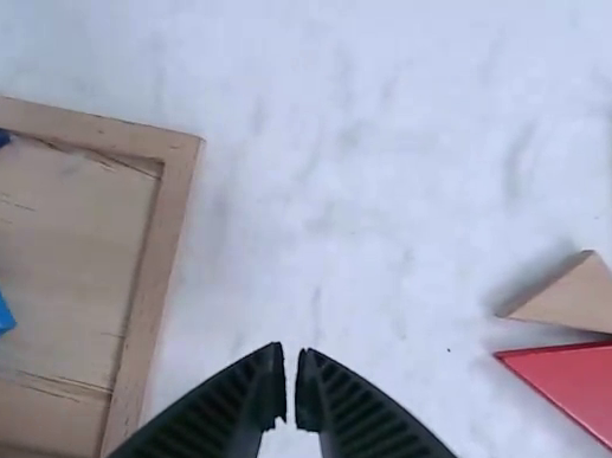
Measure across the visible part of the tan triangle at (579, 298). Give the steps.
Actual size ≈ 2.4 cm
Endpoints: (575, 328), (587, 249)
Size in pixels = √((587 − 575)² + (328 − 249)²) = 80 px
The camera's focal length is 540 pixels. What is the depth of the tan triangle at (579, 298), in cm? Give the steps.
Distance = focal length × actual size ÷ size in pixels = 540 × 2.4 ÷ 80 = 16.2 cm
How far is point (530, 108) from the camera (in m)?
0.165
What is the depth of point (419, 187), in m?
0.168
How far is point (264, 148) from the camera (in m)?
0.170
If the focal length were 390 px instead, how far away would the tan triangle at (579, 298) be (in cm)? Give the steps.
Distance = focal length × actual size ÷ size in pixels = 390 × 2.4 ÷ 80 = 11.7 cm
